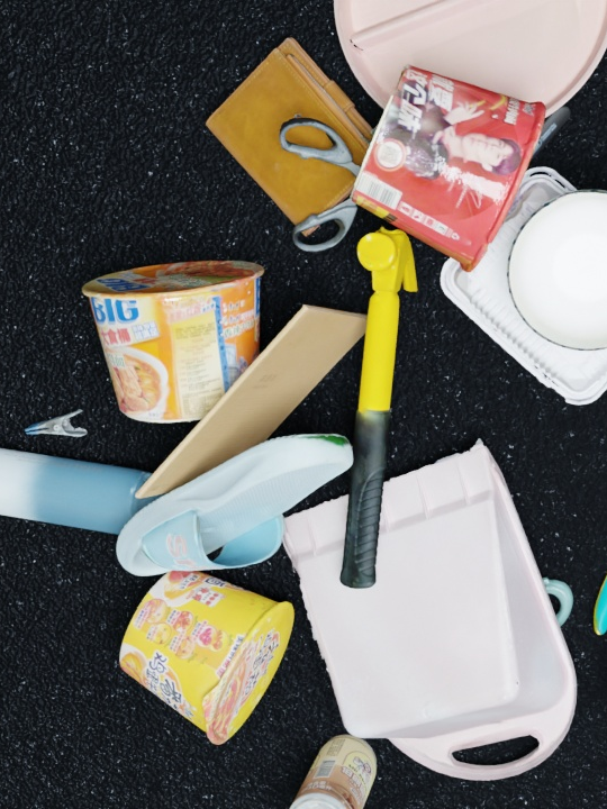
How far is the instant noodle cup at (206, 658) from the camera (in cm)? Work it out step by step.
Opposite edges: (287, 601), (216, 744)
True size ≈ 14.4 cm
Size in the image = sqrt((287 - 216)^2 + (744 - 601)^2) = 160 px
Focal length ≈ 1030 px
Distance from the camera = focal length * true size / size in the image = 1030 * 14.4 / 160 = 92.7 cm
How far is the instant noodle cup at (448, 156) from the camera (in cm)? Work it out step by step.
Opposite edges: (537, 102), (465, 270)
True size ≈ 13.7 cm
Size in the image = sqrt((537 - 465)^2 + (270 - 102)^2) = 183 px
Distance from the camera = focal length * true size / size in the image = 1030 * 13.7 / 183 = 77.1 cm
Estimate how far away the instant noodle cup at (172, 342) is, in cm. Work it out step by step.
Opposite edges: (81, 289), (260, 289)
True size ≈ 15.2 cm
Size in the image = 260 - 81 = 179 px
Distance from the camera = focal length * true size / size in the image = 1030 * 15.2 / 179 = 87.5 cm
